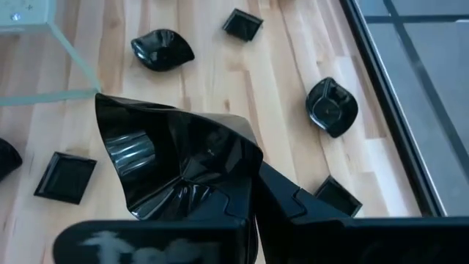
With the gripper opened to 0.03 metres, will the glossy black mini plate at (69, 171) fit between the fingers?
no
Is the glossy black dish at (162, 48)'s width under 0.04 metres?
no
Can you tell how far the glossy black dish at (162, 48) is from the camera (meters)?
0.405 metres
